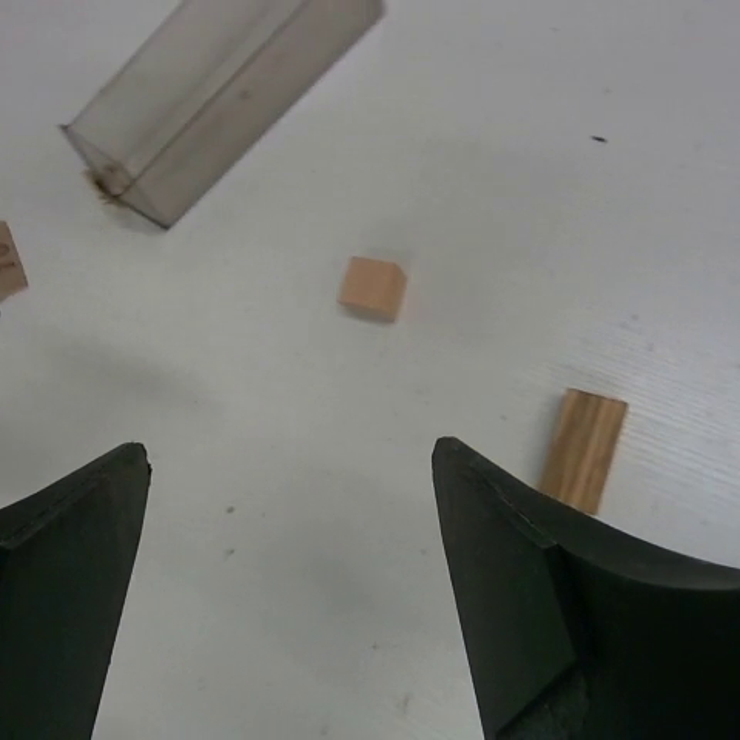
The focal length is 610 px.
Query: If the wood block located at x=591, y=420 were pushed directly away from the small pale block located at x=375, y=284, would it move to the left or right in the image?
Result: right
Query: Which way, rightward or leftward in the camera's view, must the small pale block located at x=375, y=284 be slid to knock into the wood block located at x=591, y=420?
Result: rightward
